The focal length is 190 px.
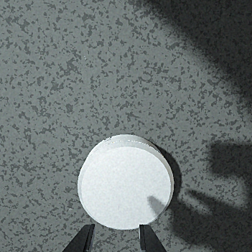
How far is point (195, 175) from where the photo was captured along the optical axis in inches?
7.85

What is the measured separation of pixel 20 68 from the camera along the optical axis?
17.7cm

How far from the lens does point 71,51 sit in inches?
6.94

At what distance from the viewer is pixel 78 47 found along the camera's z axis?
0.176 m

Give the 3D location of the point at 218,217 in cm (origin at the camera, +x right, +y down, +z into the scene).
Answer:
(10.3, 10.4, 20.8)

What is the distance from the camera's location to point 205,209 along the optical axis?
206 millimetres

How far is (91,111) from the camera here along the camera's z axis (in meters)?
0.185

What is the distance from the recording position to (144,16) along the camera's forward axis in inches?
6.86

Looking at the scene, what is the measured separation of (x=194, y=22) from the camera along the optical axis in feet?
0.579

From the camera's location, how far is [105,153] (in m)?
0.156

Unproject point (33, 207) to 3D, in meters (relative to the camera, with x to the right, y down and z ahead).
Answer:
(-0.098, 0.087, 0.198)

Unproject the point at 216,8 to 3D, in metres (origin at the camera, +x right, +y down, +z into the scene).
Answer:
(0.080, -0.103, 0.175)
